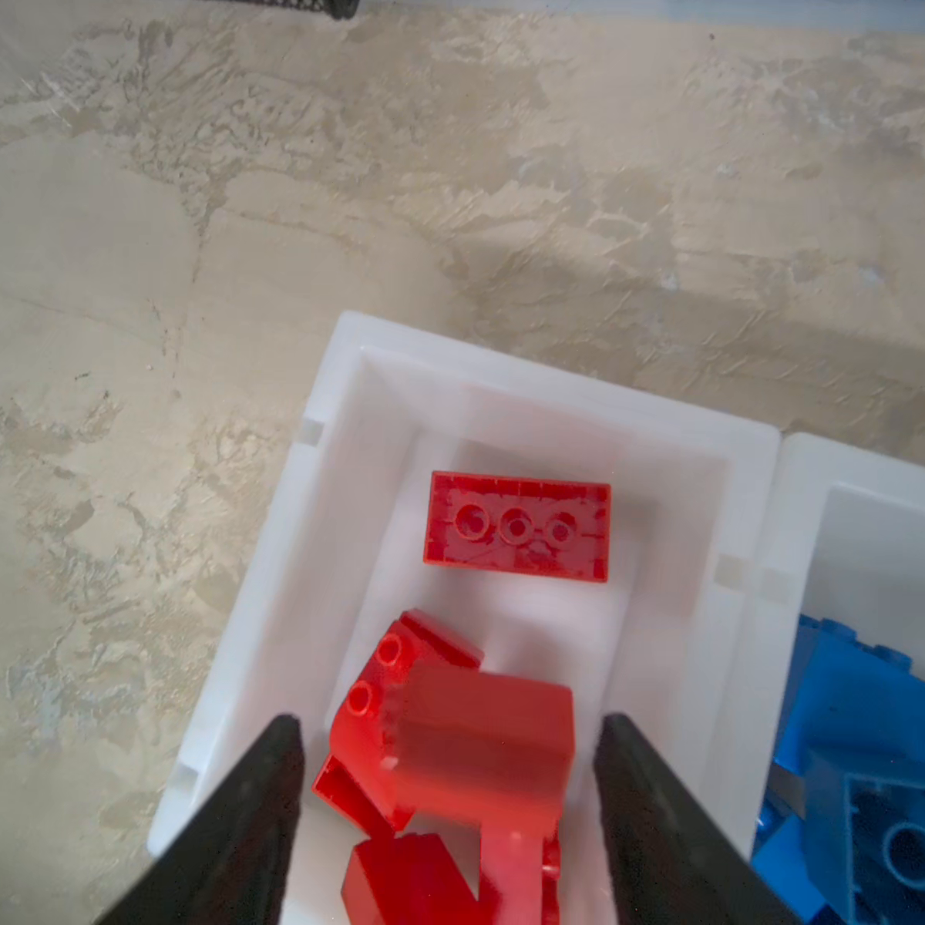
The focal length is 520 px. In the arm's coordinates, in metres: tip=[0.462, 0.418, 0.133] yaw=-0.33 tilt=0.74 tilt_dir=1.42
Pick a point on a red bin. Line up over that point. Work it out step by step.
Red bin: at (560, 384)
Going straight down, the gripper lands at: (492, 675)
Gap right in the image ≈ 0.026 m
Gap up in the image ≈ 0.075 m
Image right, in the arm's axes = (cos(yaw), sin(yaw)) = (cos(-0.33), sin(-0.33)) = (0.946, -0.324)
Image up, in the arm's axes = (-sin(yaw), cos(yaw)) = (0.324, 0.946)
Move = gap right * image right + gap up * image up = 0.026 * (0.946, -0.324) + 0.075 * (0.324, 0.946) = (0.049, 0.063) m
Goal = tip + move = (0.462, 0.418) + (0.049, 0.063) = (0.511, 0.481) m
Length of the move = sqrt(0.049^2 + 0.063^2) = 0.080 m
Lined up before the move (within 0.02 m)? 0.080 >= 0.02, so no
